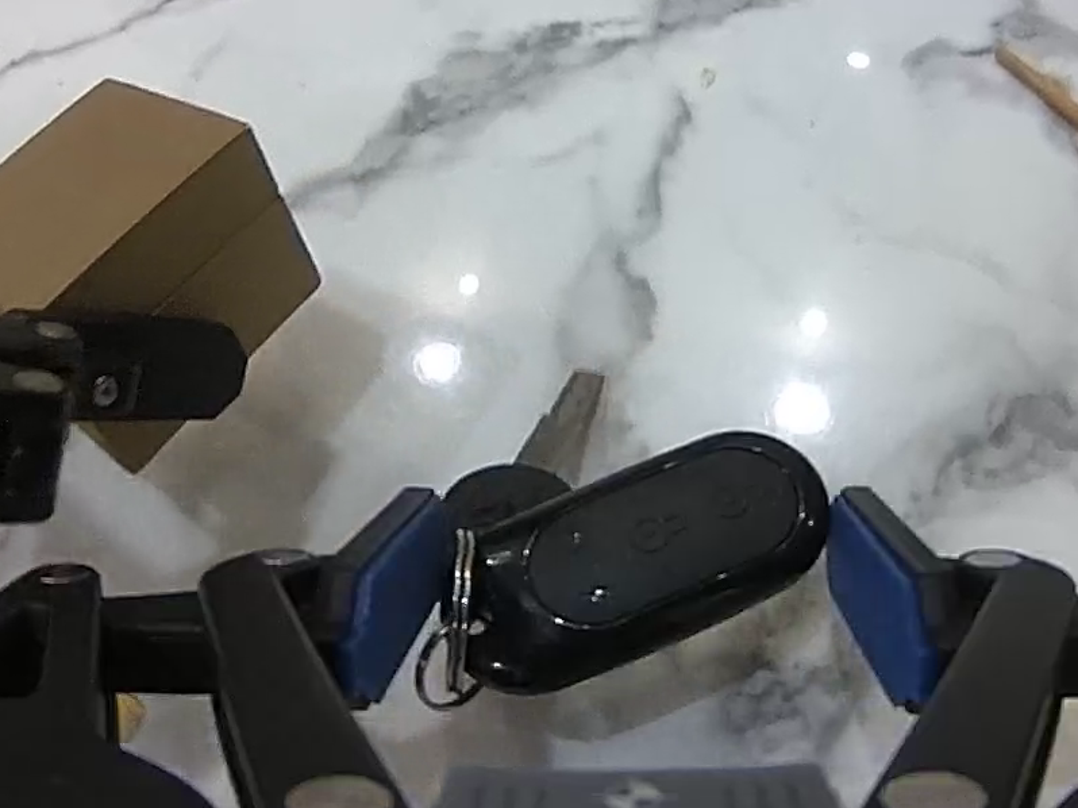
Can you estimate how long the black key fob at <659, 551> is, in cm? Leave out the unit.
5

I want to know how far the black key fob at <659, 551> is from the camera. (Unit: cm) Leave out the unit.
14

Verify: width of the black key fob at <659, 551> > 4 centimeters? Write 1 for yes and 0 for no.
0

